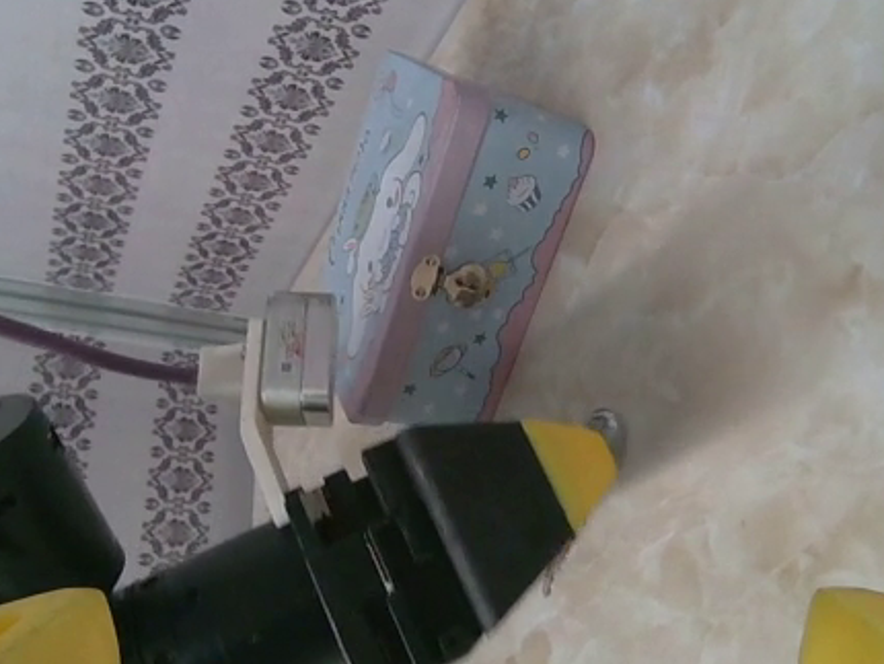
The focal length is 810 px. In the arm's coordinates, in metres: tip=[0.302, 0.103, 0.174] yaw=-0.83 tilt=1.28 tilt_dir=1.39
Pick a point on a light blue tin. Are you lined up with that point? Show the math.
Light blue tin: pixel (455, 233)
Spot straight below the gripper: right of the picture
Error right in the picture ≈ -0.202 m
Error up in the picture ≈ 0.186 m
Picture right, in the arm's axes = (cos(yaw), sin(yaw)) = (cos(-0.83), sin(-0.83)) = (0.675, -0.738)
Picture up, in the arm's axes = (-sin(yaw), cos(yaw)) = (0.738, 0.675)
Move = error right × picture right + error up × picture up = -0.202 × (0.675, -0.738) + 0.186 × (0.738, 0.675) = (0.001, 0.275) m
New position = tip + move = (0.302, 0.103) + (0.001, 0.275) = (0.303, 0.378) m
Length of the move = √(0.001² + 0.275²) = 0.275 m
Lined up (within 0.02 m)? 0.275 ≥ 0.02, so no
